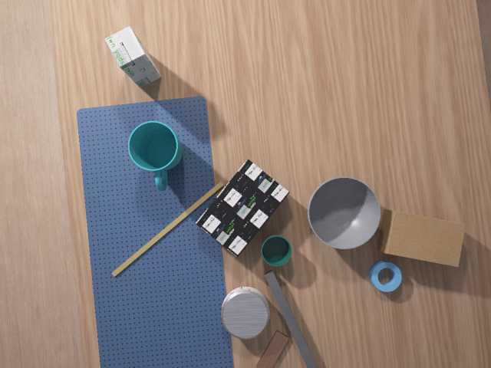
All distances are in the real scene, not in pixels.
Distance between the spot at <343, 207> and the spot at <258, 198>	6.5 inches
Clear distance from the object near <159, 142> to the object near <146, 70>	3.5 inches
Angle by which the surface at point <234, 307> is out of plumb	90°
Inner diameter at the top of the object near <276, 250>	1.9 inches
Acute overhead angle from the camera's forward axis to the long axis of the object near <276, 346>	34°
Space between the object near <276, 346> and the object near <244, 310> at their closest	1.0 inches
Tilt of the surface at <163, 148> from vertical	90°
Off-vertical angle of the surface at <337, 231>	50°
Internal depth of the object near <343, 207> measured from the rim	2.2 inches
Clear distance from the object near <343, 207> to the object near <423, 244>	1.0 inches
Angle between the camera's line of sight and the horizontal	88°
